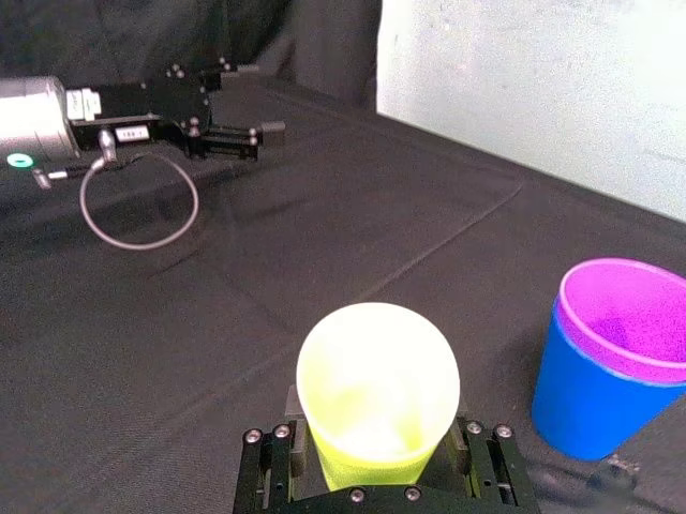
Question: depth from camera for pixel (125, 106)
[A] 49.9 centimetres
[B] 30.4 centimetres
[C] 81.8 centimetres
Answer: [B] 30.4 centimetres

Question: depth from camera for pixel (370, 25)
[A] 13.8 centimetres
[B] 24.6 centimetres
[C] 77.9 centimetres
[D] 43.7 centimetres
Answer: [C] 77.9 centimetres

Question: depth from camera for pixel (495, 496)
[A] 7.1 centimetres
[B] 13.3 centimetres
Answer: [B] 13.3 centimetres

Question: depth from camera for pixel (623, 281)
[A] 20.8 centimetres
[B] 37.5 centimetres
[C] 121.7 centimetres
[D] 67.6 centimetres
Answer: [A] 20.8 centimetres

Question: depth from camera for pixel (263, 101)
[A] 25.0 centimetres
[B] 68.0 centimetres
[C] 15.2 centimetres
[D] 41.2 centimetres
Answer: [B] 68.0 centimetres

